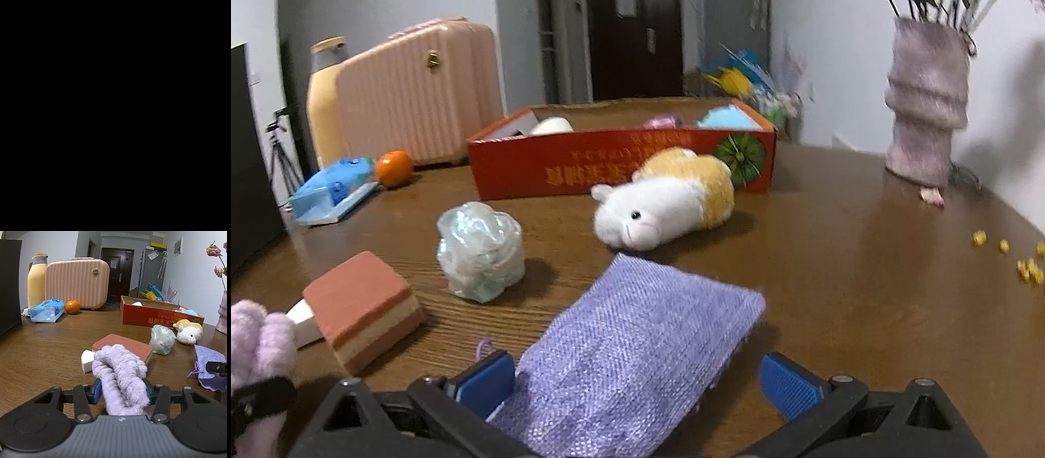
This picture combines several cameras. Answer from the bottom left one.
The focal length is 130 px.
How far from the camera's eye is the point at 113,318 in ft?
1.63

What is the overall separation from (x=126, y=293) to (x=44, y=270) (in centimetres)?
445.6

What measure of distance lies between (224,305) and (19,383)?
866 mm

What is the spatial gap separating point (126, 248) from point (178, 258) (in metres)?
2.87

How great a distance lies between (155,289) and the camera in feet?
7.75

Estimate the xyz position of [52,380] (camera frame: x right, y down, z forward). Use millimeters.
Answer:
(-100, 57, 190)

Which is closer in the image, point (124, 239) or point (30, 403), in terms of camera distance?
point (30, 403)

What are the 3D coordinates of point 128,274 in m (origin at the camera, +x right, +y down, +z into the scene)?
(0.507, -2.579, 4.260)

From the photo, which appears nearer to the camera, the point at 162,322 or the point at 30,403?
the point at 30,403

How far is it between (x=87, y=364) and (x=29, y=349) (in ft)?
0.54

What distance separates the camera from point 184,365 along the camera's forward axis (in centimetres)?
25.4

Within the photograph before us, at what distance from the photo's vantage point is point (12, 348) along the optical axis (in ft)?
0.83

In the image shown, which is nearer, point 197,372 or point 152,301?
point 197,372

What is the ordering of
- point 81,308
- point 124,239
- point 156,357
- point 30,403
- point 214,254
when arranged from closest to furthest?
point 30,403 < point 156,357 < point 214,254 < point 81,308 < point 124,239

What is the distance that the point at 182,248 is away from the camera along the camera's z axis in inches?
58.25

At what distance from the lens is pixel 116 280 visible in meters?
4.42

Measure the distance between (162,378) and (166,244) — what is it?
11.566 feet

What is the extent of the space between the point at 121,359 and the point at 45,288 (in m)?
0.60

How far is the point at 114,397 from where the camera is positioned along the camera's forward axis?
4.43 inches

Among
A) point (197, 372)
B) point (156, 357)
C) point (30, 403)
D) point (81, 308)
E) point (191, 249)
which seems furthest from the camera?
point (191, 249)

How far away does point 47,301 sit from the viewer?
0.45 m

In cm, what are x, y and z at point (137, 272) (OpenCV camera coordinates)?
(82.1, -265.0, 419.0)

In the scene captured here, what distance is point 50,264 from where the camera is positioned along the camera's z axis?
0.48m
